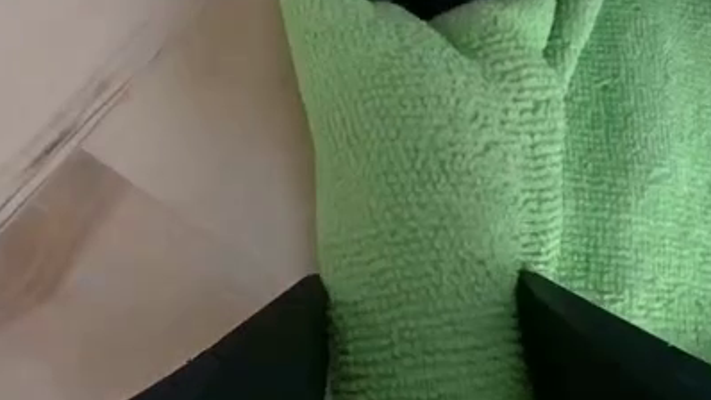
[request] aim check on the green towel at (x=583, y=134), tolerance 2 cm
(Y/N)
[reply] N
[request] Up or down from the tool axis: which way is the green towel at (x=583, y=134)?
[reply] up
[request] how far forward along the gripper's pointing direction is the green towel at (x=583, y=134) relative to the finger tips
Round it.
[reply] 1 in
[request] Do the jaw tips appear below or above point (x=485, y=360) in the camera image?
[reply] above
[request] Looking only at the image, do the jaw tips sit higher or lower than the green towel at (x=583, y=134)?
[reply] lower
